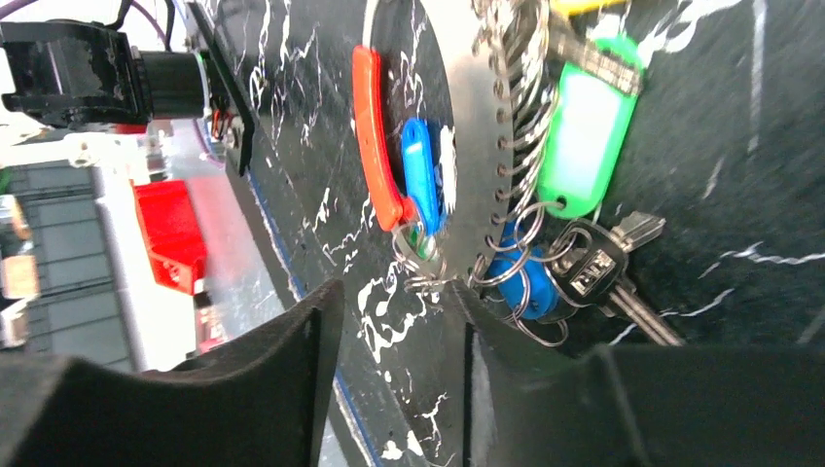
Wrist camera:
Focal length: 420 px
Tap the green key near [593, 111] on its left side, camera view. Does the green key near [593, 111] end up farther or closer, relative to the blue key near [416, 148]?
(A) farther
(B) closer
A
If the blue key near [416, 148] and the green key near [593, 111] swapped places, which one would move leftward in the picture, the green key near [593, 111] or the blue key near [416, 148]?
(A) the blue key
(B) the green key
B
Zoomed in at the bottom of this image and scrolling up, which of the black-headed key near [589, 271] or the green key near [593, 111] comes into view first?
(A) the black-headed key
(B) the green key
A
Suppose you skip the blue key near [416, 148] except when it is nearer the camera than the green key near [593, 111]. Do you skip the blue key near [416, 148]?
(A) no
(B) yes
B
